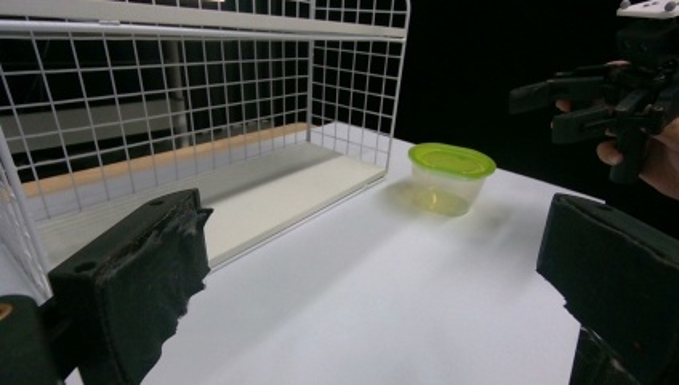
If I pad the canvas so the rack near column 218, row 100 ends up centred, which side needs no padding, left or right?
right
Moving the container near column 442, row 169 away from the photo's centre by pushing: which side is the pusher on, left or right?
left
